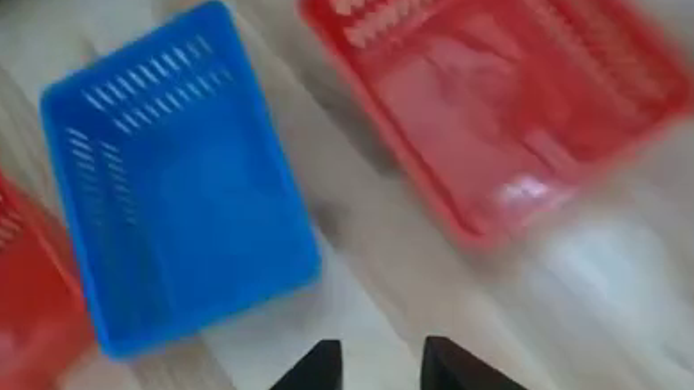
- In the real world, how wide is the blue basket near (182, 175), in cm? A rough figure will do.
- Maybe 12 centimetres.
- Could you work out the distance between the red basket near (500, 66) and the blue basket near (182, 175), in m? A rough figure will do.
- Estimated: 0.19 metres.
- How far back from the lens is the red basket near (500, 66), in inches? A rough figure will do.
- Depth: 12 inches.
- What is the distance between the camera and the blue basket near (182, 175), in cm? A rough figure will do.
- It's 34 centimetres away.
